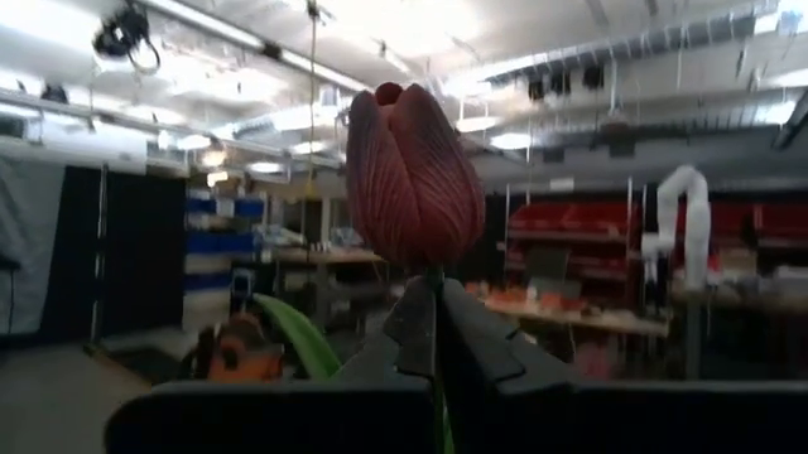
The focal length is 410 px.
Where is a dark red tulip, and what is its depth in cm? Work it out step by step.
Location: (417, 202)
Opposite edges: (348, 181), (472, 169)
Size in pixels = √((472 - 348)² + (181 - 169)²) = 125 px
True size ≈ 3.1 cm
Distance = focal length × true size / size in pixels = 410 × 3.1 / 125 = 10.2 cm
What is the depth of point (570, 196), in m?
3.61
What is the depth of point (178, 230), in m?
4.68
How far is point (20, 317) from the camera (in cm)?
360.4
